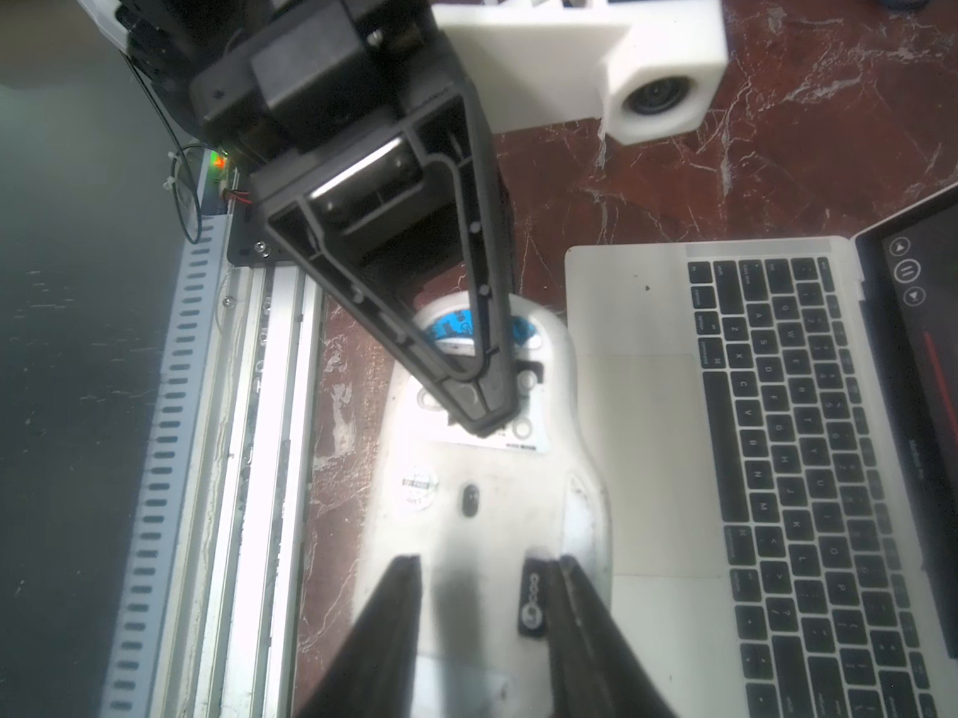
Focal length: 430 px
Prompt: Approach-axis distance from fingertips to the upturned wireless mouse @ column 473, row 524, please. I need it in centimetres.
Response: 1.3 centimetres

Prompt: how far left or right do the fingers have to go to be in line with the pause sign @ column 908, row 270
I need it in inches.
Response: right: 11.2 inches

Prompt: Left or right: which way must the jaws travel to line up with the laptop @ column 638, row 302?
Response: right

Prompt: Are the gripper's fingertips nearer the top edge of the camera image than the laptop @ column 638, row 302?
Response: no

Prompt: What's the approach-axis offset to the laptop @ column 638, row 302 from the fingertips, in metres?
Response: 0.239 metres

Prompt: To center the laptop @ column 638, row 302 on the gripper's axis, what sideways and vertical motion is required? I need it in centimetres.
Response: right: 11.9 centimetres; down: 3.7 centimetres

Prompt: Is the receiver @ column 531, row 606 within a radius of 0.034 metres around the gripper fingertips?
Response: yes

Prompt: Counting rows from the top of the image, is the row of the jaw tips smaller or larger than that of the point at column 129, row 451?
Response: larger

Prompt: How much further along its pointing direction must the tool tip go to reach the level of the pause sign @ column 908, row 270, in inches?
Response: 8.3 inches

